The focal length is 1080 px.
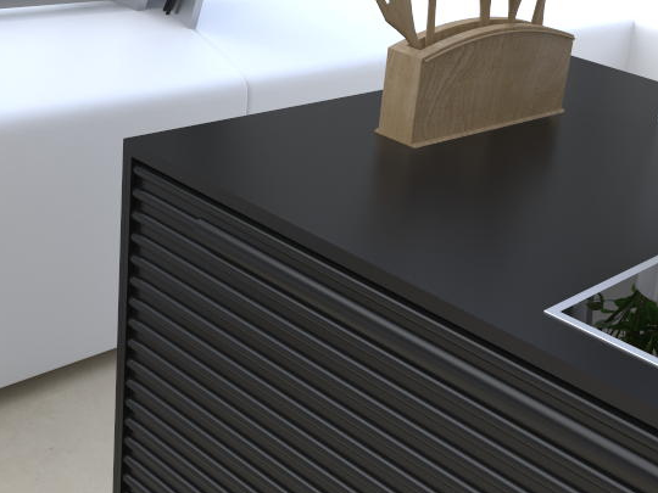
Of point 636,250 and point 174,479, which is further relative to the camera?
point 174,479

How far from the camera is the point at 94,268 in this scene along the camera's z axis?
2.34 m

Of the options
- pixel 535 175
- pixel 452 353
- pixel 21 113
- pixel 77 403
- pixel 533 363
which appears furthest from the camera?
pixel 77 403

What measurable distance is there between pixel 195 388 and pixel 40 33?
1220mm

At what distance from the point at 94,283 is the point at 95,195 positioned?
0.20 m

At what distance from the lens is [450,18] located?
10.1ft

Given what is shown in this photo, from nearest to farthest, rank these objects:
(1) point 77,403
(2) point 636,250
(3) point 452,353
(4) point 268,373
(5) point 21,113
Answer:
(3) point 452,353 < (2) point 636,250 < (4) point 268,373 < (5) point 21,113 < (1) point 77,403

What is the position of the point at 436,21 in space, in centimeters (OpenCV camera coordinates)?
(31, -64, 304)

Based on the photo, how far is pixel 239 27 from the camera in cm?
263

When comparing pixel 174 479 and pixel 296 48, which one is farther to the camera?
pixel 296 48

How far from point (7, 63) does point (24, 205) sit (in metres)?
0.29

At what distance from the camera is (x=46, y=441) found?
2.23m

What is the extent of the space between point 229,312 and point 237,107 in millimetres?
1219

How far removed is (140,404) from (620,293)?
705 millimetres

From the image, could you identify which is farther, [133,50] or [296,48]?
[296,48]

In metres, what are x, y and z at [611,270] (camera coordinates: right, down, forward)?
(0.30, 0.03, 1.13)

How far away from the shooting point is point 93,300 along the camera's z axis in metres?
2.37

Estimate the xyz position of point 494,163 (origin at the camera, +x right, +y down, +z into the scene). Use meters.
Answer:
(0.22, -0.11, 1.41)

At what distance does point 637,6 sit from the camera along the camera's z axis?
12.0 feet

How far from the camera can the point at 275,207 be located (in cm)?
121

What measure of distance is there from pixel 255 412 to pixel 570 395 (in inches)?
18.5

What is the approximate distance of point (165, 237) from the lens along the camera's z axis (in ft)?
4.48

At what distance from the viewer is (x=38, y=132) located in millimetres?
2114
